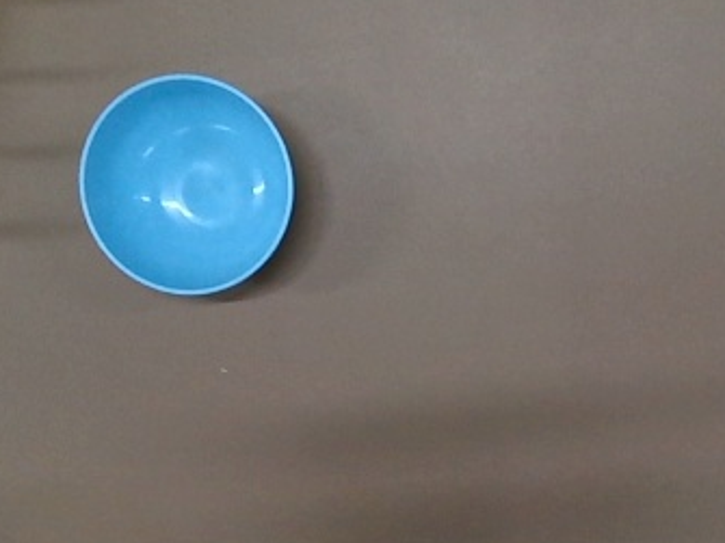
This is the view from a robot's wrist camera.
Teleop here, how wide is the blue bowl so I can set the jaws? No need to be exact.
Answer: Maybe 0.13 m.
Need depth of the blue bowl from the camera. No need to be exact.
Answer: That's 0.55 m.
